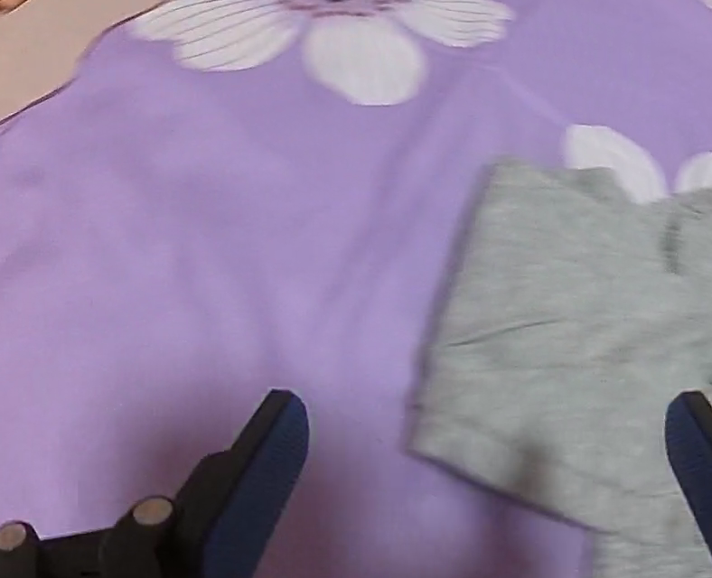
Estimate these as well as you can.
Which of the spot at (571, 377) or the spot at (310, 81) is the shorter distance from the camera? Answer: The spot at (571, 377).
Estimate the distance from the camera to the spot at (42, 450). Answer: 6.6 inches.
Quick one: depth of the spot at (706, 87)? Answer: 13.9 inches.
